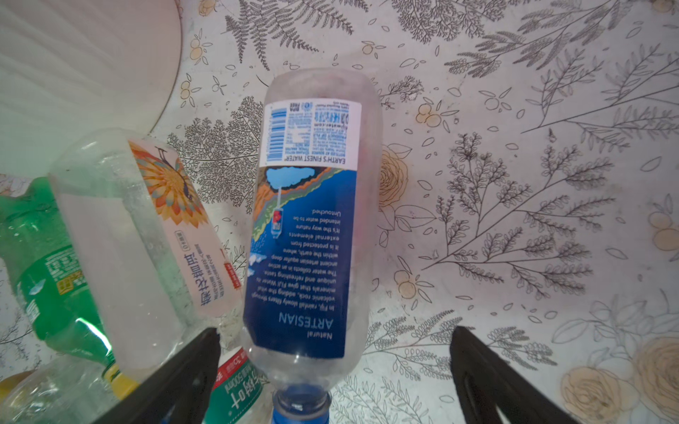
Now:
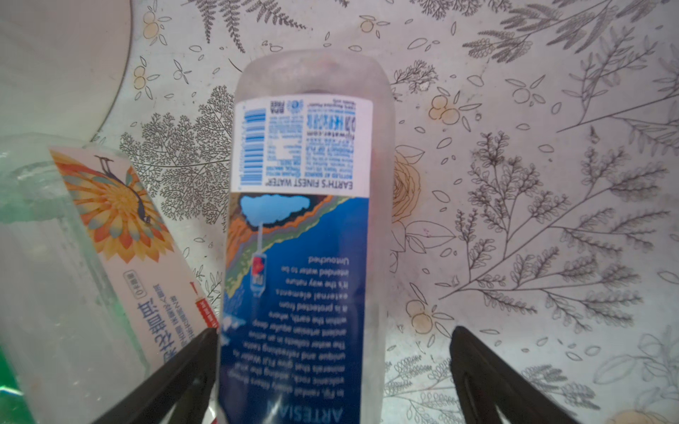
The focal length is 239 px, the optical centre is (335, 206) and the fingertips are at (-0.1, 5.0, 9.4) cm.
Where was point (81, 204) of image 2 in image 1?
[147, 179]
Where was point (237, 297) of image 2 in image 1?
[261, 240]
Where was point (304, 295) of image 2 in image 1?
[308, 236]
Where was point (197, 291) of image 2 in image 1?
[225, 256]
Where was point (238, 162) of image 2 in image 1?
[265, 145]
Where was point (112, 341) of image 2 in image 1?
[165, 282]
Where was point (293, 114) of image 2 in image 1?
[305, 111]
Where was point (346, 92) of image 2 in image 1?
[343, 97]
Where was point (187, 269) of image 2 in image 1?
[218, 240]
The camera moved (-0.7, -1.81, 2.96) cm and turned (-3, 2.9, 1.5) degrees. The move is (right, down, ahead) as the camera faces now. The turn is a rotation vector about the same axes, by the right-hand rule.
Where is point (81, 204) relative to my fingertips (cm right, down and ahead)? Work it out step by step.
In image 1: (147, 179)
Lens distortion: small
Without the rotation = (147, 179) rotated by (3, -2.9, -1.5) degrees = (124, 170)
Disparity in x = 124 − 81 = 43 px
Pixels from centre = 124 − 335 = -211 px
Depth = (focal length × move right − pixels from centre × move ahead) ÷ disparity = (239 × (-0.7) − (-211) × 2.96) ÷ 43 = (-167.3 − (-624.56)) ÷ 43 = 457.26 ÷ 43 = 10.6 cm
Right of the camera = (x − centre x) × depth ÷ focal length = (81 − 335) × 10.6 ÷ 239 = -11.3 cm
Down from the camera = (y − centre y) × depth ÷ focal length = (204 − 206) × 10.6 ÷ 239 = -0.1 cm
Offset = (right, down, depth) − fingertips = (-11.3, -0.1, 10.6) − (-0.1, 5.0, 9.4) = (-11.2, -5.1, 1.2) cm
Between the fingers? no
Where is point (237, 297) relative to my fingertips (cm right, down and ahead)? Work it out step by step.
In image 1: (261, 240)
Lens distortion: small
Without the rotation = (261, 240) rotated by (3, -2.9, -1.5) degrees = (249, 230)
Disparity in y = 230 − 297 = -67 px
Pixels from centre = 230 − 206 = 24 px
Depth = (focal length × move down − pixels from centre × move ahead) ÷ disparity = (239 × (-1.81) − 24 × 2.96) ÷ (-67) = (-432.59 − 71.04) ÷ (-67) = -503.63 ÷ (-67) = 7.5 cm
Right of the camera ≈ -3.1 cm
Down from the camera ≈ 2.7 cm
Offset = (right, down, depth) − fingertips = (-3.1, 2.7, 7.5) − (-0.1, 5.0, 9.4) = (-3.0, -2.3, -1.9) cm
Between the fingers? no
